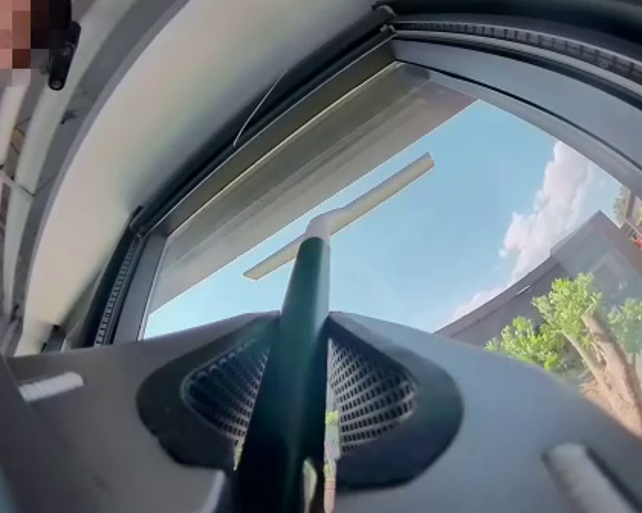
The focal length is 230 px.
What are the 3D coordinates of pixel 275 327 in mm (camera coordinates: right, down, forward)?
(-20, 33, 107)

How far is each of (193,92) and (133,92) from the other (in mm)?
150

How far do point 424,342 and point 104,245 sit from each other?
3.287 ft

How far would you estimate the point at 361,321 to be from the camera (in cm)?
10.3

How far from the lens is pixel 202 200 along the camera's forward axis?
498 mm

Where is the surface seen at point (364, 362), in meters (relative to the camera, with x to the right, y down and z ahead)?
(0.017, 0.041, 0.088)

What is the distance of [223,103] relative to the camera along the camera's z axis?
0.431 meters

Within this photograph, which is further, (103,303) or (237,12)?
(103,303)

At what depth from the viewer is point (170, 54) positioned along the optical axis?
1.036 feet

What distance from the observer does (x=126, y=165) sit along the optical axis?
478 millimetres

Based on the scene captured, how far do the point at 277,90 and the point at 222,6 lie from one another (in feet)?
0.750

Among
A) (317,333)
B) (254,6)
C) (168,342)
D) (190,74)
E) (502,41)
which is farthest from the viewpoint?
(190,74)

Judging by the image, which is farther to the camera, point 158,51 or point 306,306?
point 158,51

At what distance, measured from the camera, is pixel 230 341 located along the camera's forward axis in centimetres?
8.0

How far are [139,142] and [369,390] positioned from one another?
26.84 inches

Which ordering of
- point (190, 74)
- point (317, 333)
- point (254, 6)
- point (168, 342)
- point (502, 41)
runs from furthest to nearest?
point (190, 74) → point (254, 6) → point (502, 41) → point (317, 333) → point (168, 342)

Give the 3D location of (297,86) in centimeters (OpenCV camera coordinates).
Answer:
(-4.2, -30.8, 34.9)

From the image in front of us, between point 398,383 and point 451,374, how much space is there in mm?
17

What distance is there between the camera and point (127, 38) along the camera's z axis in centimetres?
33.1

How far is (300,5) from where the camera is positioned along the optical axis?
0.984ft

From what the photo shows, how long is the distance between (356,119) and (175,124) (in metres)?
0.437

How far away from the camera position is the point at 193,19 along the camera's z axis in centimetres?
27.3

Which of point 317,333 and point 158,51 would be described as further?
point 158,51
